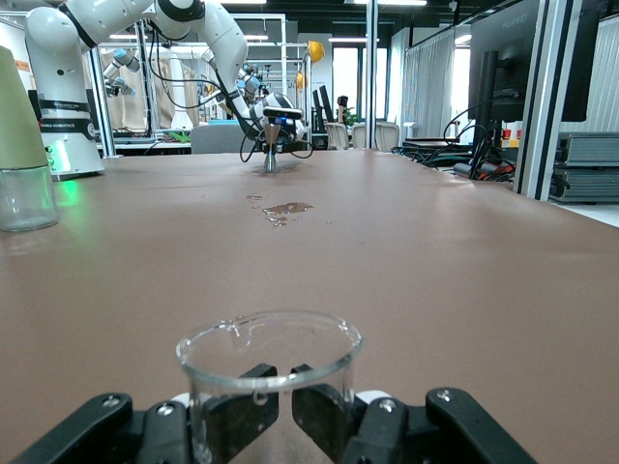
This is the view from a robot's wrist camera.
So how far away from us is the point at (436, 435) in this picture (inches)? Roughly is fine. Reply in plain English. The point at (436, 435) is at a depth of 4 inches.
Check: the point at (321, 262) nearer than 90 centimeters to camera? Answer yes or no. Yes
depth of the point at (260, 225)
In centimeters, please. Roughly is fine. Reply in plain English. The camera is separated from the point at (260, 225) by 52 centimeters.
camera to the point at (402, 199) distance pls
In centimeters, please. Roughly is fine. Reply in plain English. The point at (402, 199) appears at a camera distance of 67 centimeters.
